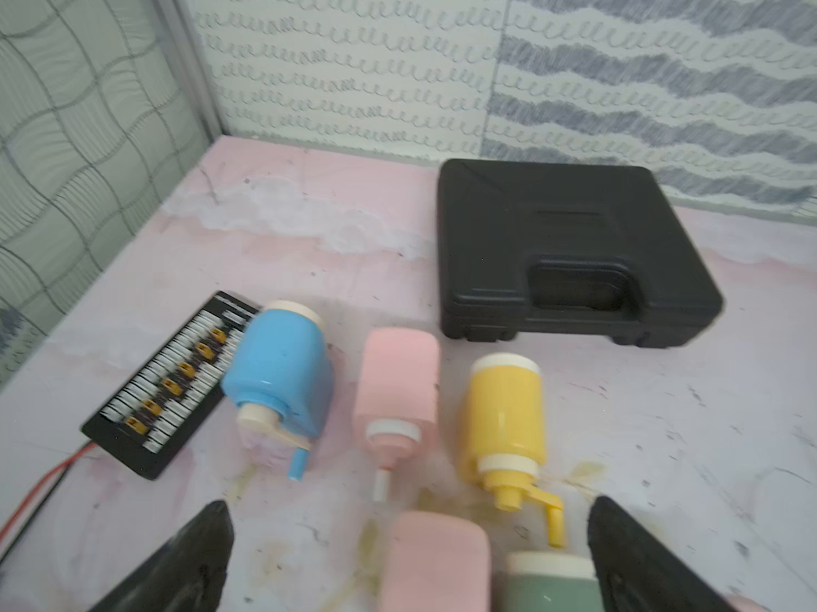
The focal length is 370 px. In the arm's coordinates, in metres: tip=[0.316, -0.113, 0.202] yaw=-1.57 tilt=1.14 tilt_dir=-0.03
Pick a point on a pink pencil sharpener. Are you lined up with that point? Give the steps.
Pink pencil sharpener: at (433, 579)
Spot straight below the gripper: (398, 568)
Offset right in the image ~ 0.017 m
Offset up in the image ~ -0.004 m
Image right, in the arm's axes = (cos(yaw), sin(yaw)) = (cos(-1.57), sin(-1.57)) = (0.001, -1.000)
Image up, in the arm's axes = (-sin(yaw), cos(yaw)) = (1.000, 0.001)
Move = offset right * image right + offset up * image up = 0.017 * (0.001, -1.000) + (-0.004) * (1.000, 0.001) = (-0.004, -0.017) m
Goal = tip + move = (0.316, -0.113) + (-0.004, -0.017) = (0.312, -0.130) m
Length of the move = sqrt((-0.004)**2 + (-0.017)**2) = 0.017 m
Lined up (within 0.02 m)? 0.017 < 0.02, so yes
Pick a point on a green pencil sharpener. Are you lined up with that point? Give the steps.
Green pencil sharpener: at (553, 601)
Spot straight below the gripper: (398, 568)
Offset right in the image ~ 0.073 m
Offset up in the image ~ -0.013 m
Image right, in the arm's axes = (cos(yaw), sin(yaw)) = (cos(-1.57), sin(-1.57)) = (0.001, -1.000)
Image up, in the arm's axes = (-sin(yaw), cos(yaw)) = (1.000, 0.001)
Move = offset right * image right + offset up * image up = 0.073 * (0.001, -1.000) + (-0.013) * (1.000, 0.001) = (-0.013, -0.073) m
Goal = tip + move = (0.316, -0.113) + (-0.013, -0.073) = (0.303, -0.186) m
Length of the move = sqrt((-0.013)**2 + (-0.073)**2) = 0.074 m
Lined up (within 0.02 m)? 0.074 >= 0.02, so no
